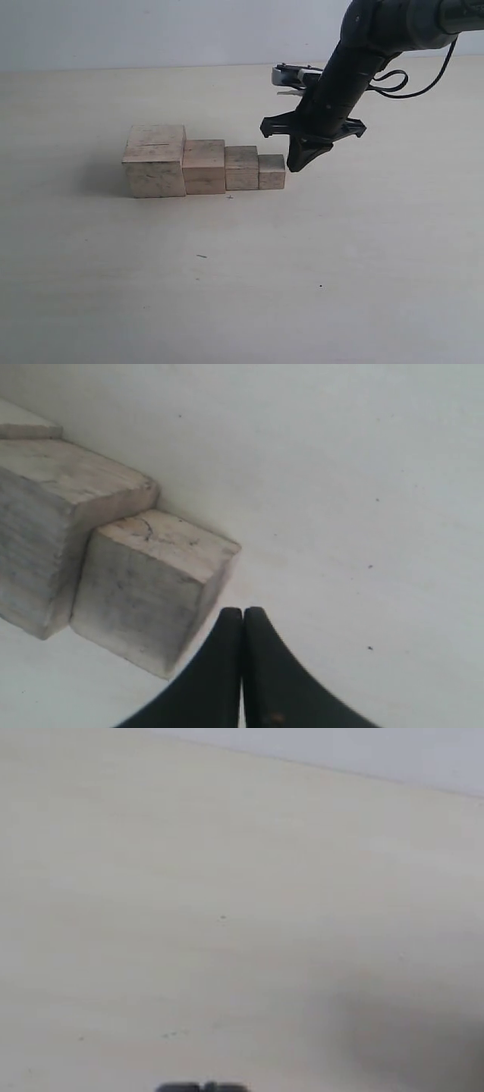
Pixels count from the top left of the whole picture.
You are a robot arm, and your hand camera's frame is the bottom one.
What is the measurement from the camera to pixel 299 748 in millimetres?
674

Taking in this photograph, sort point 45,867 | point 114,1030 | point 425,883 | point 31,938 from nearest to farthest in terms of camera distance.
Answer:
point 114,1030 < point 31,938 < point 45,867 < point 425,883

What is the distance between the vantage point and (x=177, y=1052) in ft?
1.199

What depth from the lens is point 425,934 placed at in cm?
48.4

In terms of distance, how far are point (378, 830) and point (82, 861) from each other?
230 millimetres

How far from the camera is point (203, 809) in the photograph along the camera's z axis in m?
0.578

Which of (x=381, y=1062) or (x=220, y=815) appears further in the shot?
(x=220, y=815)

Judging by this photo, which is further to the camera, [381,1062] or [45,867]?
[45,867]

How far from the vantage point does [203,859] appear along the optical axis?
517 millimetres

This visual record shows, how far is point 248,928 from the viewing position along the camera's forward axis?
1.497 feet

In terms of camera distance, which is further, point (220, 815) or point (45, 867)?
point (220, 815)

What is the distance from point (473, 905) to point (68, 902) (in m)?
0.262

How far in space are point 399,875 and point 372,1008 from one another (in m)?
0.158

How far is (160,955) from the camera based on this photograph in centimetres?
42.1

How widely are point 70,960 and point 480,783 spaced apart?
418 mm

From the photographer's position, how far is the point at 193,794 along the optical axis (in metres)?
0.595

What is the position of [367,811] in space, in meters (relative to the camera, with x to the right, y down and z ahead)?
(0.097, -0.077, 0.623)

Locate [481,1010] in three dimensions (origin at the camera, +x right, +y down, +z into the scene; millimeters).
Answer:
(127, 54, 428)

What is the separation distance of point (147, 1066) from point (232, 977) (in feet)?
0.265

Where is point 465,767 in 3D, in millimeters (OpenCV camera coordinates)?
(184, -117, 671)

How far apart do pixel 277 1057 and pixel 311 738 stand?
1.199ft

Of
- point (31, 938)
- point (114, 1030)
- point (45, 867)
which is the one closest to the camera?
point (114, 1030)

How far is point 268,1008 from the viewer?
0.400m
